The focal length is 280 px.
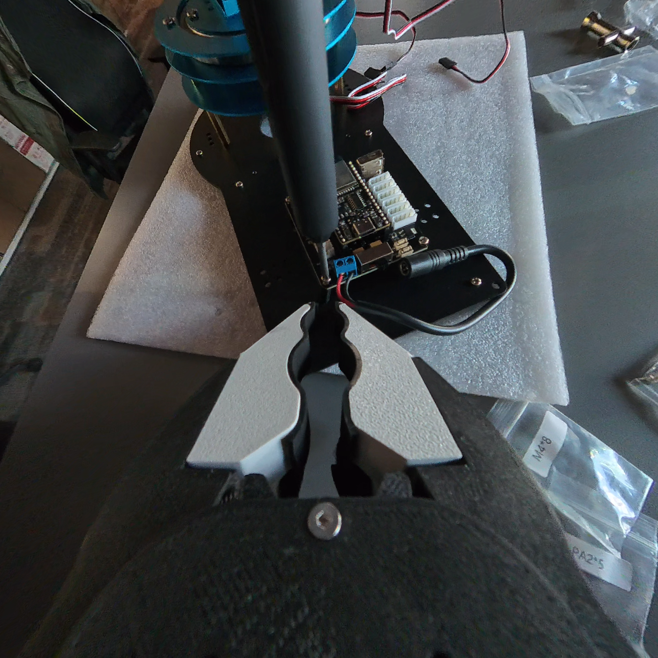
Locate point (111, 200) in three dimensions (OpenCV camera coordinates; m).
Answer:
(-1.458, -0.858, 1.851)

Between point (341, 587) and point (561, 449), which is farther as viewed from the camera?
point (561, 449)

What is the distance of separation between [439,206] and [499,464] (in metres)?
0.157

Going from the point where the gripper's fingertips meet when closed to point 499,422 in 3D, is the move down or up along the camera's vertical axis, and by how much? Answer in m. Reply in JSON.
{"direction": "down", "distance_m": 0.058}

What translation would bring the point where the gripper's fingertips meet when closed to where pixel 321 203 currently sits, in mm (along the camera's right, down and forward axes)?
(-1, -29, -61)

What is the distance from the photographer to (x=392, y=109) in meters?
0.222

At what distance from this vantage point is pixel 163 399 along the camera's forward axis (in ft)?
0.537

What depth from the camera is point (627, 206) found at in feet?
0.550

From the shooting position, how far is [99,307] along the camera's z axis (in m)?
0.191

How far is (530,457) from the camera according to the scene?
0.126m

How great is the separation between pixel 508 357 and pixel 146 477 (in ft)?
0.514

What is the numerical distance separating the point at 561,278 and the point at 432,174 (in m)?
0.105

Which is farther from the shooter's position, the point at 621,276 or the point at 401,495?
the point at 621,276

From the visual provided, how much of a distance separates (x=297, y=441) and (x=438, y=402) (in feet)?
0.134

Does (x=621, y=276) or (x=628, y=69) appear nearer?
(x=621, y=276)

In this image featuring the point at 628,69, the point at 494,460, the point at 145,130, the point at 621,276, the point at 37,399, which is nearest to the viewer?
the point at 494,460

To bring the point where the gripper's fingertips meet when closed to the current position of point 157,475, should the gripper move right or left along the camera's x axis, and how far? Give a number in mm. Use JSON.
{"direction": "left", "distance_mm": 37}

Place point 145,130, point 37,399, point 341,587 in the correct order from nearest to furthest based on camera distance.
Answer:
point 341,587, point 37,399, point 145,130

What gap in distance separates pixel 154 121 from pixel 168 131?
1.06 inches

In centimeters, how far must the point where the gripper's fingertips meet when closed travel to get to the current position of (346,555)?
11.9

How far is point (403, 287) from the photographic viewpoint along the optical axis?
155 millimetres

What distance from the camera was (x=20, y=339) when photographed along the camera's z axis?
5.043 ft

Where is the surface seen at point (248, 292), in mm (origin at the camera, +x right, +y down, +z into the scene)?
(-52, -24, 179)

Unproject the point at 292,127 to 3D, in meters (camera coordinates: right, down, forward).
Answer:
(-0.009, -0.051, 0.070)

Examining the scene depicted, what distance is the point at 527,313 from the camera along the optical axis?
0.148m

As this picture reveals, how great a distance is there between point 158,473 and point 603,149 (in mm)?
296

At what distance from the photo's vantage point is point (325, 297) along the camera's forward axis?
0.496ft
